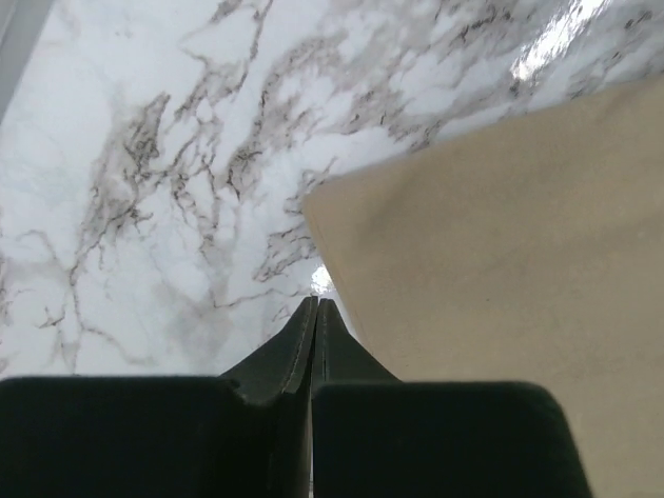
[request] distance camera the surface at (292, 177)
In cm, please. A rough figure will do.
[reply] 20 centimeters
[request] Estimate how far from the lens the surface at (390, 225) is. In cm, please. A rough figure will do.
[reply] 19 centimeters
[request] How far away from the viewer does the surface at (378, 342) sit in cm? A rough figure will do.
[reply] 20 centimeters
[request] Say the depth of the surface at (553, 111). In cm, please. A rough figure will do.
[reply] 16 centimeters
[request] How far is the surface at (534, 120) from where the picture was taken in cm? A rough figure will do.
[reply] 16 centimeters
[request] Please compute the straight-line distance between the surface at (292, 177) and the surface at (296, 359). In cm, please. A rough figure will do.
[reply] 12 centimeters
[request] Straight-line distance, the surface at (553, 111) to the surface at (390, 225) in cm? A rough figure will do.
[reply] 8 centimeters
